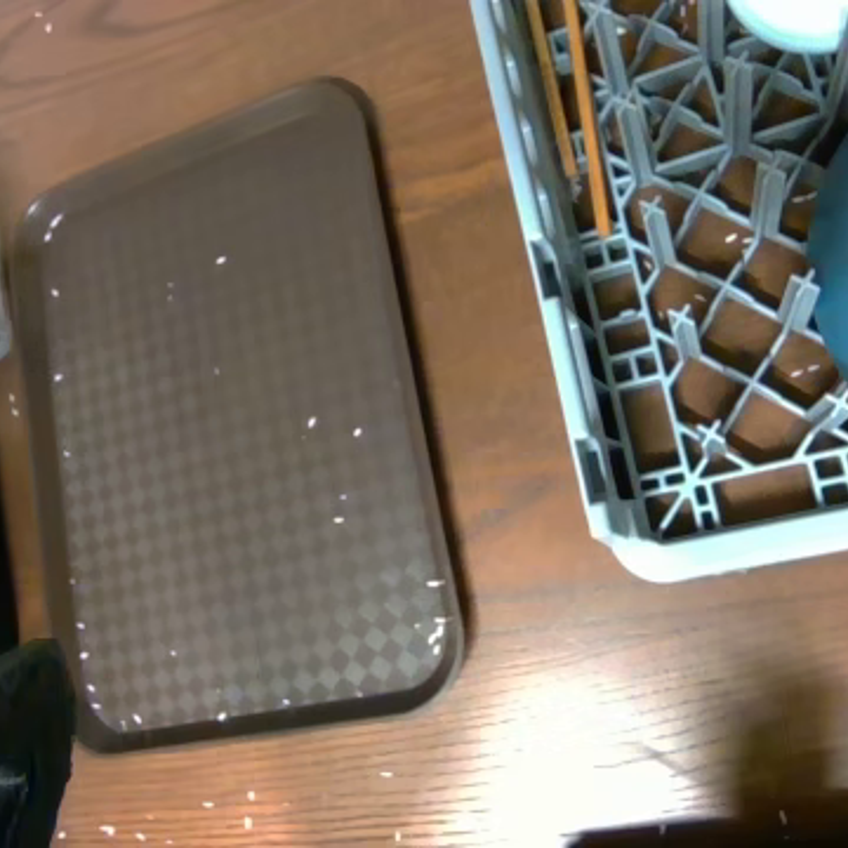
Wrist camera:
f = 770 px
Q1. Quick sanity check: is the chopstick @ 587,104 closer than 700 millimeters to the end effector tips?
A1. Yes.

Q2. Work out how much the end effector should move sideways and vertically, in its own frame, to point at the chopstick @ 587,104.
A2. 61 millimeters right, 55 millimeters up.

